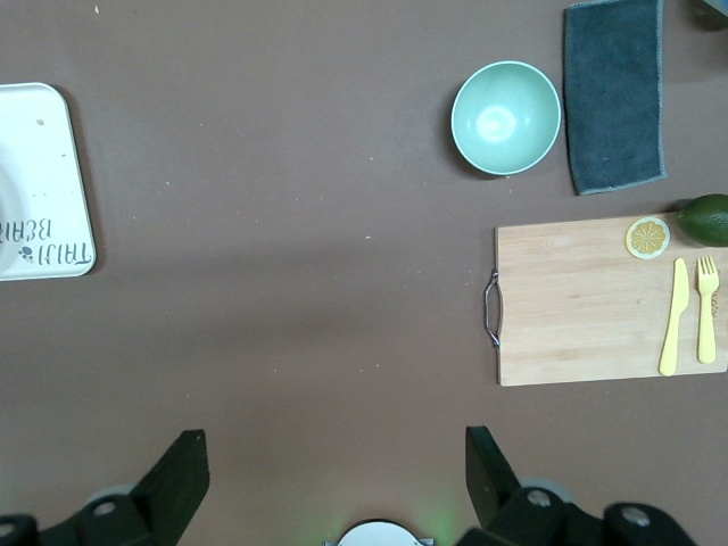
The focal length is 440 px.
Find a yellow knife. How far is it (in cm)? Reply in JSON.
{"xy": [680, 287], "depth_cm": 61.1}
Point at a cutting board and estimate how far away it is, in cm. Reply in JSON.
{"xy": [585, 306], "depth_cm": 62.3}
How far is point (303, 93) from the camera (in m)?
0.588
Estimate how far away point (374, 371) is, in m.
0.664
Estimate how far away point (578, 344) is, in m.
0.634
